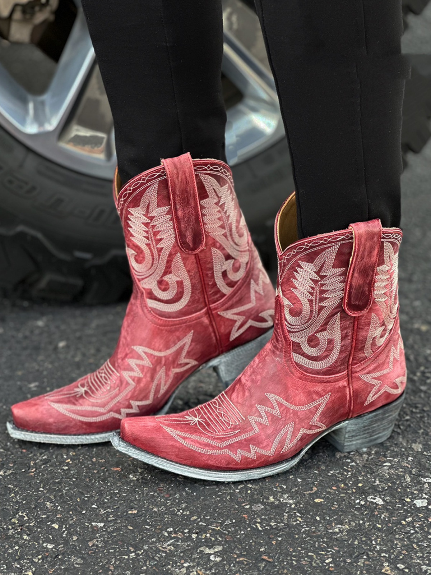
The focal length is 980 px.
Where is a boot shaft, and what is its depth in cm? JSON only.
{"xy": [338, 293], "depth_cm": 86.6}
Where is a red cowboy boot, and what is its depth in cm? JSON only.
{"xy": [300, 365], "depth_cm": 89.9}
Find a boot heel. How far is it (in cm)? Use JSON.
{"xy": [366, 428], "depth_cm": 94.0}
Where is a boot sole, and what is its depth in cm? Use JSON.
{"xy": [334, 435], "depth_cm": 94.6}
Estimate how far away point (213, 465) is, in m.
0.902
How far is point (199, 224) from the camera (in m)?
0.931
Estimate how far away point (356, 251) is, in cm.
84.1
